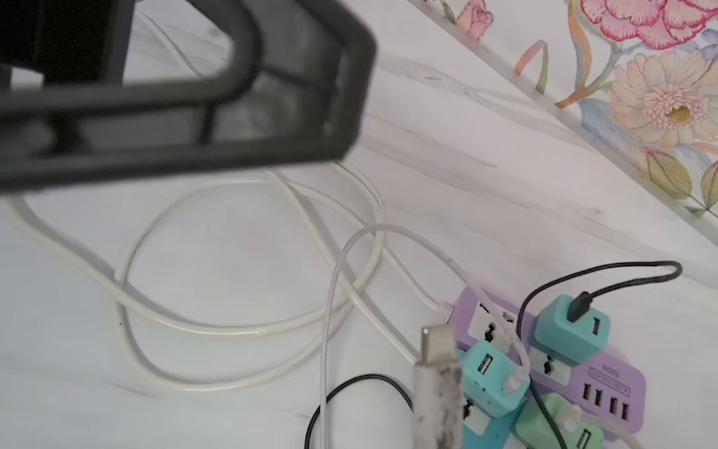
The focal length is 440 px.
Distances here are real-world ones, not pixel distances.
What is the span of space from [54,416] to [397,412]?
219 mm

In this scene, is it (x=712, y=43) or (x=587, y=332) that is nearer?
(x=587, y=332)

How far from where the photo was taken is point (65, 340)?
0.330 m

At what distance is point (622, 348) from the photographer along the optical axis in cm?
35.9

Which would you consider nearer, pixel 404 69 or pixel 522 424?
pixel 522 424

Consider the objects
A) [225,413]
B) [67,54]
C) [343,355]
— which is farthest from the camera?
[343,355]

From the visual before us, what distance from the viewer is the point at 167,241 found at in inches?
14.88

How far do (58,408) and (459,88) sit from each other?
18.16 inches

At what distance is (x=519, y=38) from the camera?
1.795ft

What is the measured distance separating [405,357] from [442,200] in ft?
0.512

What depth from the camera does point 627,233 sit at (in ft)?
1.411

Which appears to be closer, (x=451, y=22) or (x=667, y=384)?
(x=667, y=384)

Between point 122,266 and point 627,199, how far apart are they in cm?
48.9

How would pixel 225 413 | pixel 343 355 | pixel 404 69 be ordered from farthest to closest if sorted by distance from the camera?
pixel 404 69, pixel 343 355, pixel 225 413

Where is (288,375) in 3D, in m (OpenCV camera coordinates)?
(-0.049, 0.102, 0.327)

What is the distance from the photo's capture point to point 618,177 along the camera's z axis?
1.553 ft

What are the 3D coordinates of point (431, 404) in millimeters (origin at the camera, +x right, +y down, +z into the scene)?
(17, 37, 95)

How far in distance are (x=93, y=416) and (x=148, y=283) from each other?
91 mm

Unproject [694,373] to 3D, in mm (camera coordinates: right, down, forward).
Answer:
(302, 124, 351)

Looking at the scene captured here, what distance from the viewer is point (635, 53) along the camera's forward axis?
0.450 meters

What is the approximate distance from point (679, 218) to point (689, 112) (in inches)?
4.23

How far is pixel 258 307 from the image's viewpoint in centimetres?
35.3

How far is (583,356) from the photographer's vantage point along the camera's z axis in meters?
0.291
